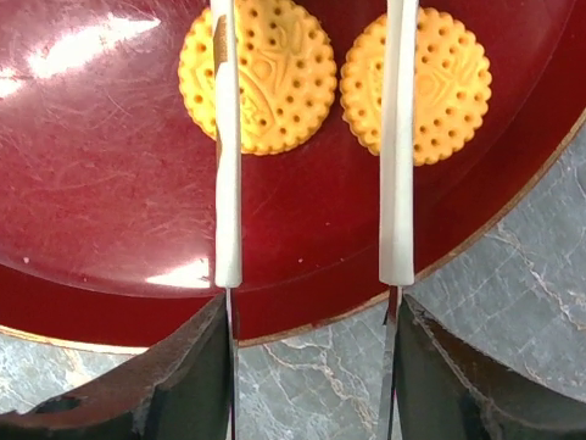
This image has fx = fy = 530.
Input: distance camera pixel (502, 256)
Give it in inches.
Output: About 7.6 in.
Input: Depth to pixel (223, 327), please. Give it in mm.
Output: About 122 mm.
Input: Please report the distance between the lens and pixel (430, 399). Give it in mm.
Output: About 92 mm.
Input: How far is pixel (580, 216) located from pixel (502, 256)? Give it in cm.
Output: About 3.2 cm.
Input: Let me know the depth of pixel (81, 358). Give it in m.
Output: About 0.199 m.
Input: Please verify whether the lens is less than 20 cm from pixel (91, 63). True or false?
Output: True.
